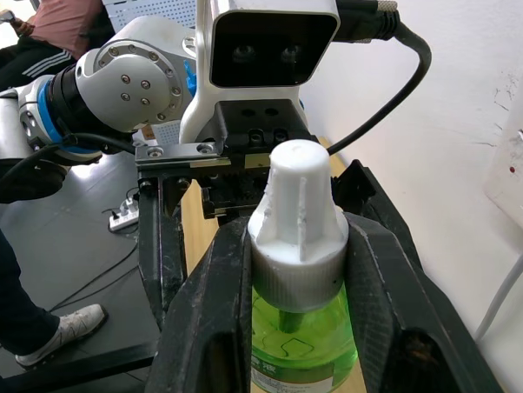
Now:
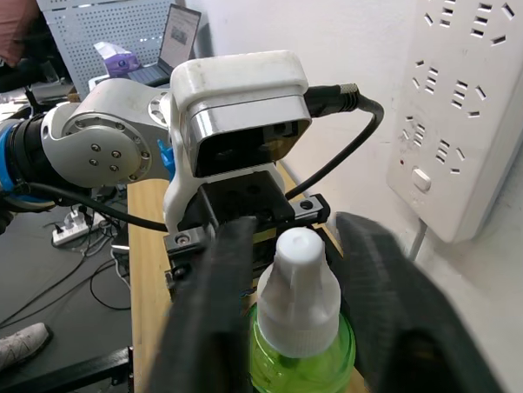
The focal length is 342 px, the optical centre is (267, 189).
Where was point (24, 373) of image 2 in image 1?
[83, 349]
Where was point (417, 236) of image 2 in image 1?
[519, 260]
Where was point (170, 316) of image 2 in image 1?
on the gripper
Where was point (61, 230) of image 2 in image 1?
[117, 217]
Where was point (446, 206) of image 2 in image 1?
out of view
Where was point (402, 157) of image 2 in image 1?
[514, 164]
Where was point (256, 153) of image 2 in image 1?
moved
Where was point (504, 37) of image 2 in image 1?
out of view
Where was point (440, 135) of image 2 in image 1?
out of view
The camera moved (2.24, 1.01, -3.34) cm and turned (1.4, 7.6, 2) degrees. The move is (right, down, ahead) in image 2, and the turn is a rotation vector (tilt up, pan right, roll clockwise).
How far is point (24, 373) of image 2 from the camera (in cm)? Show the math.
Match in image 1: (83, 349)
Lens distortion: small
Corrected for the turn = (83, 349) rotated by (-1.4, -7.6, -2) degrees = (23, 382)
Parallax in y = 382 − 373 = 9 px, too small to triangulate
Estimated depth ≈ 102.9 cm
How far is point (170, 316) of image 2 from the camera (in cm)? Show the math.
Match in image 1: it moves with the camera, so can't triangulate
Estimated depth ≈ 6.6 cm
